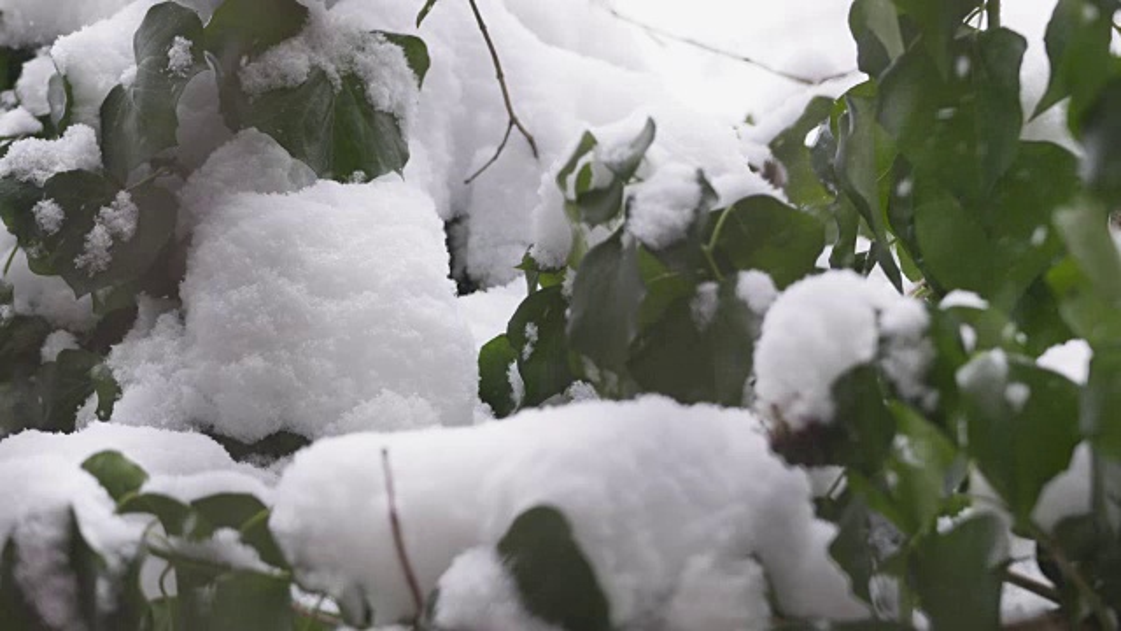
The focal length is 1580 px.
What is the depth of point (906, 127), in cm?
53.5
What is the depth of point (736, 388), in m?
0.511
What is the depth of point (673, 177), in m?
0.529
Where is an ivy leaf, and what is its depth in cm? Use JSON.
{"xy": [866, 167], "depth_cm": 55.7}
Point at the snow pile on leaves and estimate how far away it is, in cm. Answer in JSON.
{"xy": [307, 319], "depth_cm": 70.8}
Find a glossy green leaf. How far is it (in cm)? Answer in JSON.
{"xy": [957, 111], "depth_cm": 53.0}
